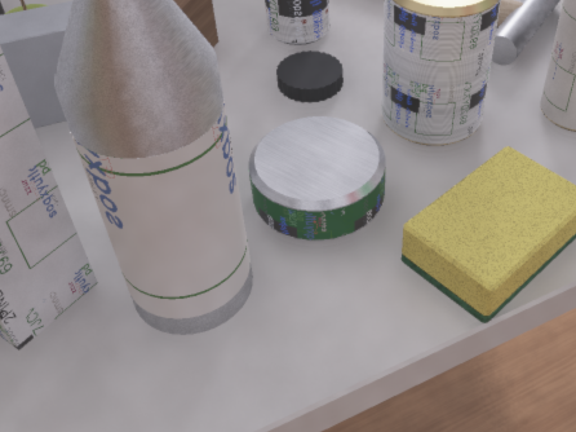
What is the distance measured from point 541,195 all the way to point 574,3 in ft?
0.42

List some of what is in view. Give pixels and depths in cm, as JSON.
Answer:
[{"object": "bottle", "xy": [150, 128], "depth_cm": 28.7}, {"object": "cap", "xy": [310, 76], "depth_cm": 52.4}]

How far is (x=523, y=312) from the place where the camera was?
0.39m

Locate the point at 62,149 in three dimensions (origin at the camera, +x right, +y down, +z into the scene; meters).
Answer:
(-0.155, -0.047, 0.504)

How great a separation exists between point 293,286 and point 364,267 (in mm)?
43

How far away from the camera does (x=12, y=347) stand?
39.5 cm

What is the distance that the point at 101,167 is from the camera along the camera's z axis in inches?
12.07

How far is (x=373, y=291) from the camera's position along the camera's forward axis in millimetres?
399

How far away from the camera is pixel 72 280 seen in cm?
40.1

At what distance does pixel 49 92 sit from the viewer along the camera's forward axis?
1.657 ft

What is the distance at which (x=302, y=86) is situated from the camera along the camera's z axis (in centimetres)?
51.7

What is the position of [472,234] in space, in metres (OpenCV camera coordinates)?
(0.102, 0.011, 0.380)

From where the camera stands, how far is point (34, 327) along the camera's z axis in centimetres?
39.3
